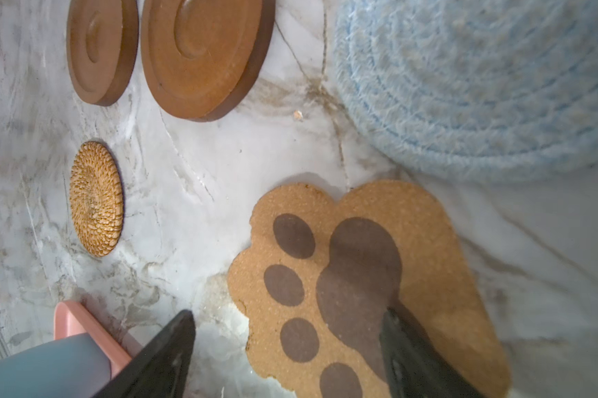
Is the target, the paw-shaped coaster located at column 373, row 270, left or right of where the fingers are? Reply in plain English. The answer is right.
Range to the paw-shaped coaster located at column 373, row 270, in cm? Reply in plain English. It's about 10 cm away.
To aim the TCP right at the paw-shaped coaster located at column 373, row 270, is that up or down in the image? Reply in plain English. The gripper should go up.
